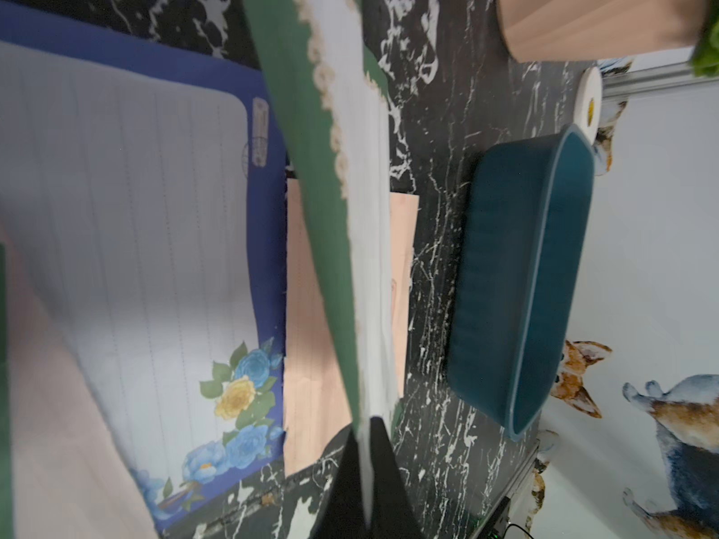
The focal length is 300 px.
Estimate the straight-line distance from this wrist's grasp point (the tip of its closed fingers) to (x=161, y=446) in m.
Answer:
0.080

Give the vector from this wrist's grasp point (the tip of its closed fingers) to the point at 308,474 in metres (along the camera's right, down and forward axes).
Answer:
(-0.032, 0.062, 0.081)

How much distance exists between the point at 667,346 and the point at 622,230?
0.216 m

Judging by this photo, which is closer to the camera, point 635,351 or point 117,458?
point 117,458

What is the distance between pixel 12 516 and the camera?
0.281ft

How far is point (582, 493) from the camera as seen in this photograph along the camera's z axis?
0.635 metres

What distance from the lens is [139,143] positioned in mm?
93

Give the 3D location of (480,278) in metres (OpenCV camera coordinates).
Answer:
(0.099, 0.006, 0.243)

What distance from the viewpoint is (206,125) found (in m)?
0.105

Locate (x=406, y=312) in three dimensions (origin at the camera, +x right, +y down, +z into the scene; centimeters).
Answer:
(3.3, 2.8, 21.2)

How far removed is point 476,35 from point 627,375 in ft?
2.215

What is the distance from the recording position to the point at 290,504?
0.563 feet

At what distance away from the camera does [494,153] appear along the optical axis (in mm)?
234

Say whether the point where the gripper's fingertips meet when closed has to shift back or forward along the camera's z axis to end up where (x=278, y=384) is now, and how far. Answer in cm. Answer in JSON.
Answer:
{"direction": "forward", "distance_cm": 5.0}

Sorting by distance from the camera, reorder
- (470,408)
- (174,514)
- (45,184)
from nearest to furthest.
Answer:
(45,184) → (174,514) → (470,408)

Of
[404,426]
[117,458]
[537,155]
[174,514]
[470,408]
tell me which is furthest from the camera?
[470,408]

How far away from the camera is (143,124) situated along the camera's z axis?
9.3 cm

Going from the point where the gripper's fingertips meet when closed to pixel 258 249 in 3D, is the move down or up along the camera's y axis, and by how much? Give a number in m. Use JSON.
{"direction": "up", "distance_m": 0.057}

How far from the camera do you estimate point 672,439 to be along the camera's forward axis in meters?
0.536

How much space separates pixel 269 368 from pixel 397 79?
16.1cm

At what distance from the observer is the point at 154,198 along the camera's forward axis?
99mm

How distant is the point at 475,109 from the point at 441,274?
0.127 m

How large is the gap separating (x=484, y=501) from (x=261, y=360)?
48.9 cm

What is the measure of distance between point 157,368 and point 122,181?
0.060 m

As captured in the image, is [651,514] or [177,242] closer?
[177,242]

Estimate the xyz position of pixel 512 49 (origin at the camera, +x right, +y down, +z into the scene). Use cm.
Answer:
(13.1, -17.5, 24.8)

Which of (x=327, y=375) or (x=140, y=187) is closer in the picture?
(x=140, y=187)
